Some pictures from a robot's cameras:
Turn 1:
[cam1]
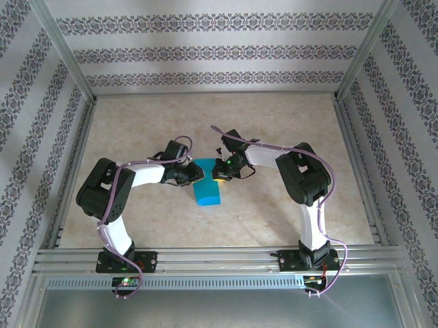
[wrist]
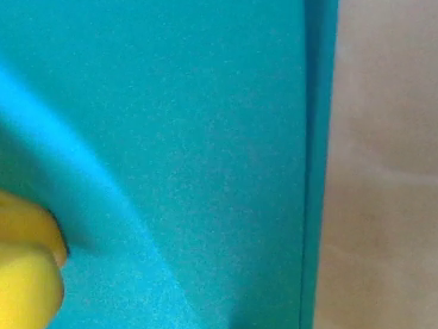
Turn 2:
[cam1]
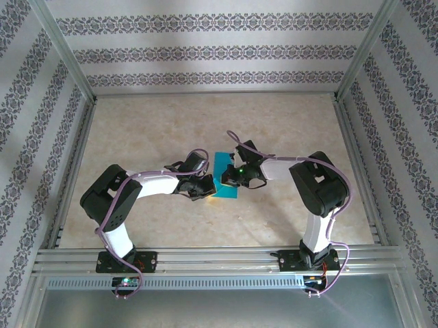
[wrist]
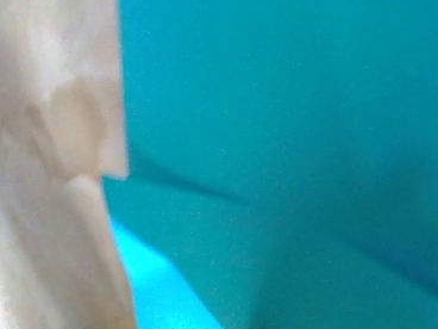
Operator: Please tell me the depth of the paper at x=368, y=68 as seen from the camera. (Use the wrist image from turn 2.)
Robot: around 2.4 in
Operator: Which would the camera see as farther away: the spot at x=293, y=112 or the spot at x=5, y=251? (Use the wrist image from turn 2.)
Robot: the spot at x=5, y=251
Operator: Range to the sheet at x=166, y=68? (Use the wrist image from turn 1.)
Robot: around 2.9 in
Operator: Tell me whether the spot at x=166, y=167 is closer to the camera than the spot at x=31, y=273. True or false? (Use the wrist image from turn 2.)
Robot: true
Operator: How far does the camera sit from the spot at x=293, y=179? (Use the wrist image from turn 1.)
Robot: around 2.6 in
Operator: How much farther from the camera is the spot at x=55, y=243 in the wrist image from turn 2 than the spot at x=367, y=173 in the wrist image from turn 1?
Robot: 3.4 in
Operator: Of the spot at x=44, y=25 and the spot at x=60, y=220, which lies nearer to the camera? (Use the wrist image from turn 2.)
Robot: the spot at x=44, y=25
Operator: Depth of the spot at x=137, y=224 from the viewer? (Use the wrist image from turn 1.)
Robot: around 3.7 in
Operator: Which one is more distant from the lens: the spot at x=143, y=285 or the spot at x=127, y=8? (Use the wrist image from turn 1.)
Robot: the spot at x=143, y=285
